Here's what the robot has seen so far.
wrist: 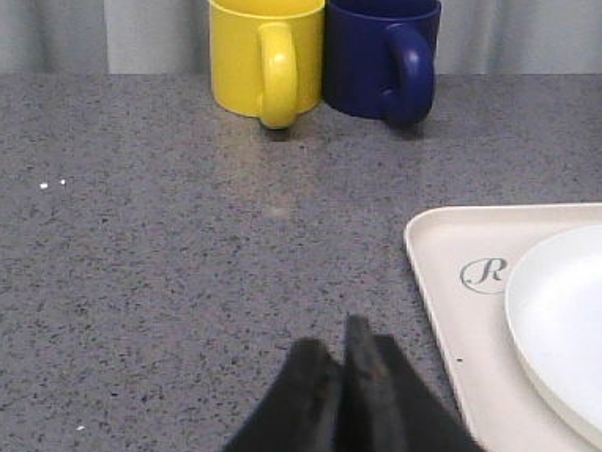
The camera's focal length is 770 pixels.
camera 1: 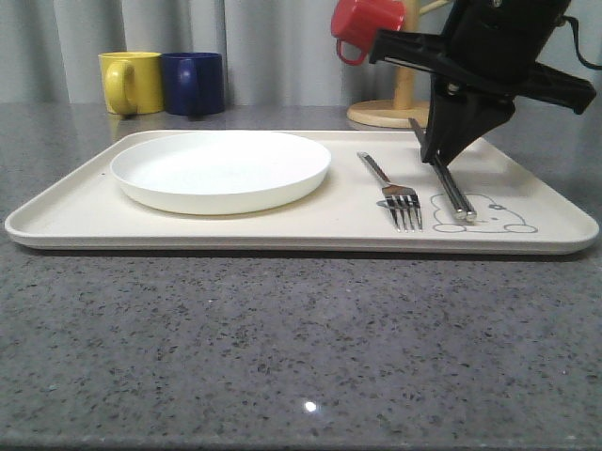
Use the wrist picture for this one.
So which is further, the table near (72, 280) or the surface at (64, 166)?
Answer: the surface at (64, 166)
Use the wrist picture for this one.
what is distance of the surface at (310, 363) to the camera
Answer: around 10.7 cm
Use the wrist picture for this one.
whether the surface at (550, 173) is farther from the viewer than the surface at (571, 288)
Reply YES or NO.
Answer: YES
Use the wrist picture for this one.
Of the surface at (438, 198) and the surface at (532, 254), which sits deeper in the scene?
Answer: the surface at (438, 198)
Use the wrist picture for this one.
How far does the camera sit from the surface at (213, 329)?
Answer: around 38.9 cm
